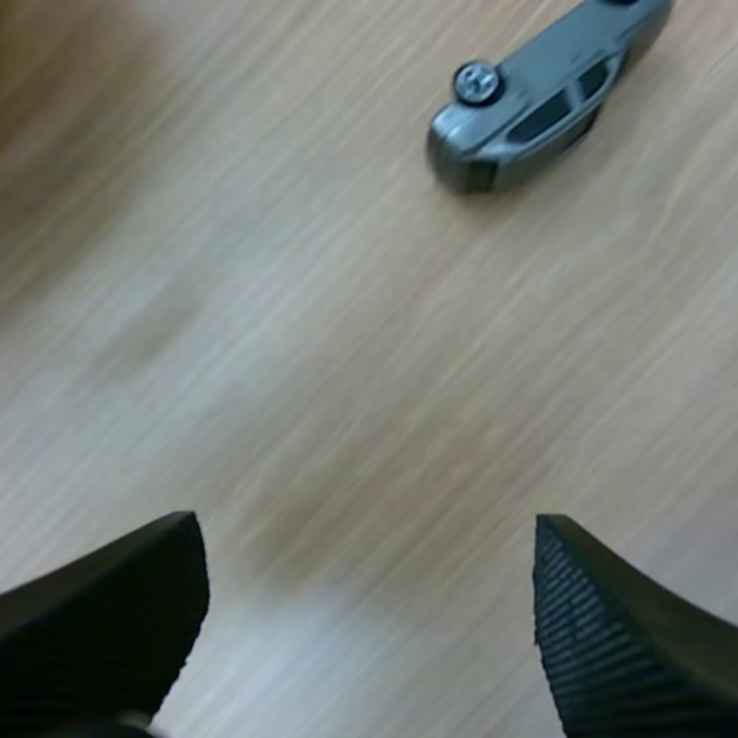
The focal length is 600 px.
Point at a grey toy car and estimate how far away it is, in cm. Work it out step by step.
Pixel: (548, 96)
Opposite edges: (523, 45), (585, 133)
Apparent size = √((585 − 523)² + (133 − 45)²) = 108 px
Real size ≈ 2.5 cm
Depth = focal length × real size ÷ apparent size = 600 × 2.5 ÷ 108 = 13.9 cm
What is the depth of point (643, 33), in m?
0.137
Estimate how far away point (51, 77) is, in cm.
15.0
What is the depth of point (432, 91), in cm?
15.1
